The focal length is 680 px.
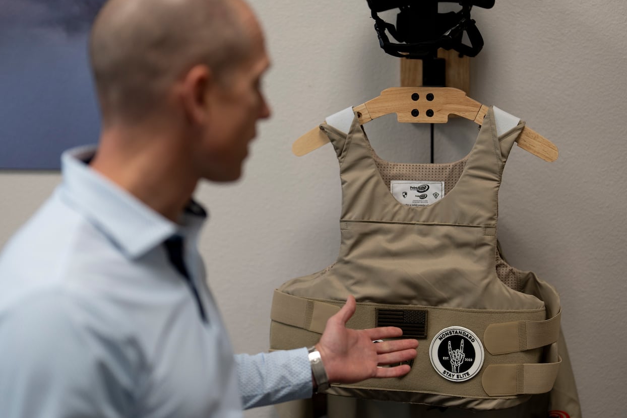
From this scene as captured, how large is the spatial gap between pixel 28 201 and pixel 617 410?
155 centimetres

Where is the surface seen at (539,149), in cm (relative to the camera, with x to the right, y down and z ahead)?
(45, -12, 133)

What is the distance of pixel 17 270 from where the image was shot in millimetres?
644

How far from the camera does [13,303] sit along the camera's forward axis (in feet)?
2.02

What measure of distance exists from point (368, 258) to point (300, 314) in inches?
6.9

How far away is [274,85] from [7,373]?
1137mm

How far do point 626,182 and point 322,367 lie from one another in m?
0.88

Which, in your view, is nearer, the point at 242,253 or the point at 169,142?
the point at 169,142

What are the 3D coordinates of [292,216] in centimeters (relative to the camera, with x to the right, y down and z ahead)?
(-5, 2, 167)

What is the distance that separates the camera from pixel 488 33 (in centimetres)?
153

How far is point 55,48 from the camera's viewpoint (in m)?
1.72

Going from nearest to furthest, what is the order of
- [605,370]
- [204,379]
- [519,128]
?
[204,379], [519,128], [605,370]

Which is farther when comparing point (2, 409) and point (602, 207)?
point (602, 207)

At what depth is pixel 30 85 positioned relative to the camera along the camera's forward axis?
175 centimetres

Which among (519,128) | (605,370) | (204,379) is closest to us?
(204,379)

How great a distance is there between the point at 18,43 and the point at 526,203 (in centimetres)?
131

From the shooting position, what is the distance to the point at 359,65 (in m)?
1.60

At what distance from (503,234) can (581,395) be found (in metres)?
0.42

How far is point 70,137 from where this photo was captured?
5.74 ft

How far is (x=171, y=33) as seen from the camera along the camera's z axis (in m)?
0.68

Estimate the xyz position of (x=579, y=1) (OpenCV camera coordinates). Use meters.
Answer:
(0.59, -0.46, 1.50)

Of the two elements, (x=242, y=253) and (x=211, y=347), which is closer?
(x=211, y=347)

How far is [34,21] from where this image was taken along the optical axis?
1.72m
